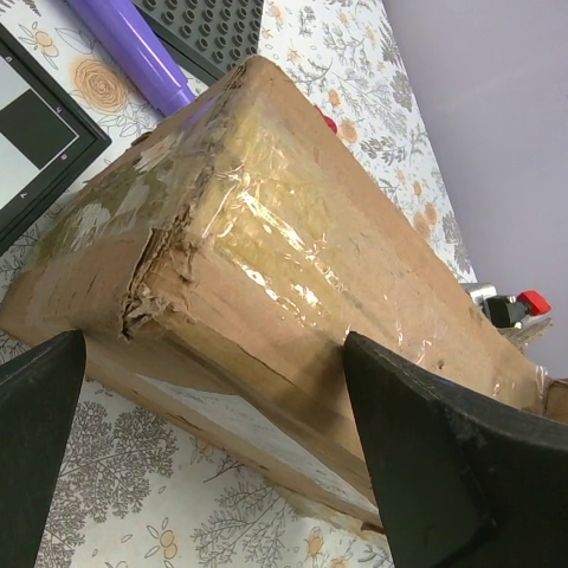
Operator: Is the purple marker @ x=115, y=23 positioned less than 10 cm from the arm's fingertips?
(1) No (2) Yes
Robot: 1
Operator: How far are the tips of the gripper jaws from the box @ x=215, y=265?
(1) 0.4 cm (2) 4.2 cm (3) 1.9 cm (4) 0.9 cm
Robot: 2
